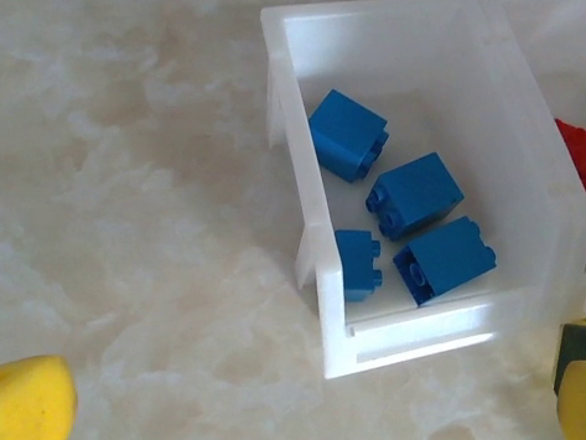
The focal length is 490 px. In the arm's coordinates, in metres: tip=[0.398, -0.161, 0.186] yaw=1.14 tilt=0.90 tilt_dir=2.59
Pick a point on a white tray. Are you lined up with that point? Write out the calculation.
White tray: at (278, 91)
Where the gripper would land, going straight down: (264, 413)
Offset right in the picture ≈ -0.004 m
Offset up in the picture ≈ 0.139 m
Picture right, in the arm's axes = (cos(yaw), sin(yaw)) = (cos(1.14), sin(1.14)) = (0.418, 0.909)
Picture up, in the arm's axes = (-sin(yaw), cos(yaw)) = (-0.909, 0.418)
Move = offset right × picture right + offset up × picture up = -0.004 × (0.418, 0.909) + 0.139 × (-0.909, 0.418) = (-0.128, 0.054) m
New position = tip + move = (0.398, -0.161) + (-0.128, 0.054) = (0.270, -0.107) m
Length of the move = √((-0.128)² + 0.054²) = 0.139 m
Lined up (within 0.02 m)? 0.139 ≥ 0.02, so no
